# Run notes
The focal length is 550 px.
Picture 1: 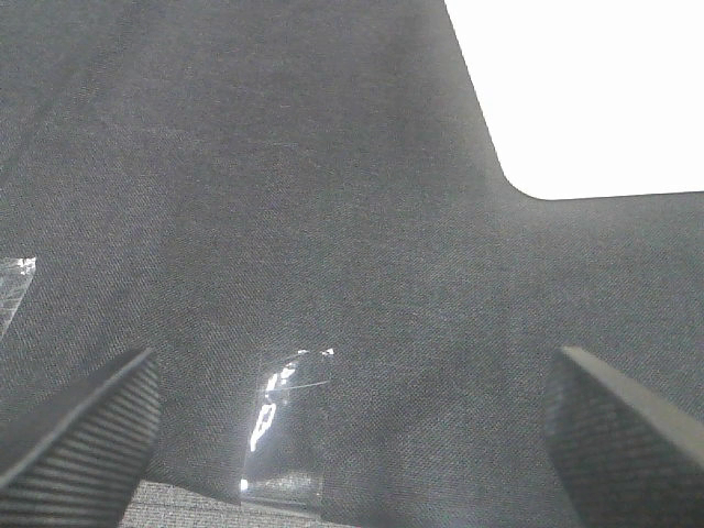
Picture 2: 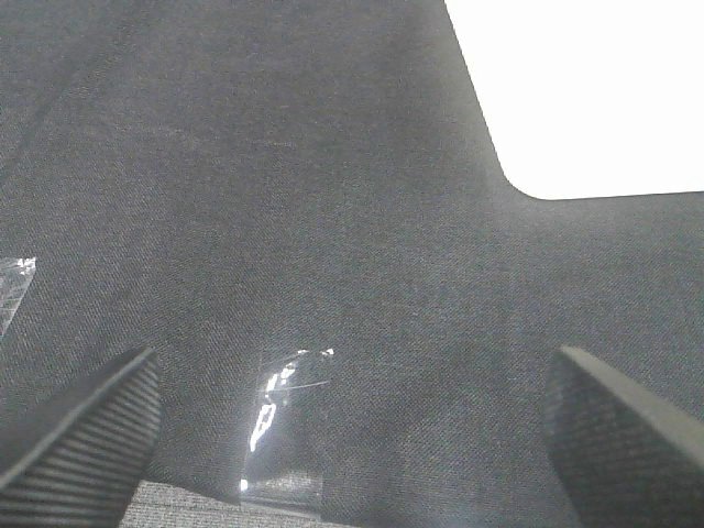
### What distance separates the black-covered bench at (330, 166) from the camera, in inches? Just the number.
17.1

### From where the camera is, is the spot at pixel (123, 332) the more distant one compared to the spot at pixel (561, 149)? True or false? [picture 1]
false

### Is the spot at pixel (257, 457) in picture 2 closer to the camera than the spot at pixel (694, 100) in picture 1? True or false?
true

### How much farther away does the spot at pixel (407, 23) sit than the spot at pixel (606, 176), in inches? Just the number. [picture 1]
3.8

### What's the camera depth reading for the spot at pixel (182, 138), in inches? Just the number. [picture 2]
17.5

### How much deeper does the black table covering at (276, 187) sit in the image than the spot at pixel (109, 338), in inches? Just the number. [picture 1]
2.8

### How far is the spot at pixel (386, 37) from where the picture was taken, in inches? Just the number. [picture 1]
20.6

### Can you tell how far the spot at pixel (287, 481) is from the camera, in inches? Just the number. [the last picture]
12.2

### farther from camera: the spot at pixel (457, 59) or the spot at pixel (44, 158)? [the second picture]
spot at pixel (457, 59)

